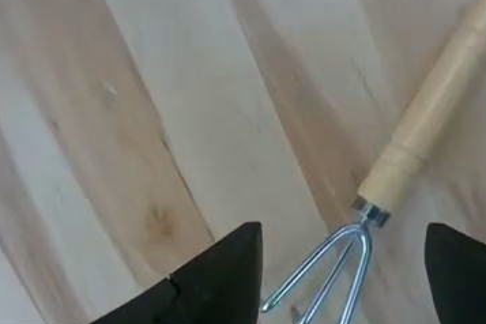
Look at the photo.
<question>If you want to line up with the handle located at x=485, y=25, is it a left or a right move?</question>
<answer>right</answer>
<question>if the hand moves 6 inches straight ahead, does it still fall short of the handle located at x=485, y=25
(Y/N)</question>
<answer>N</answer>
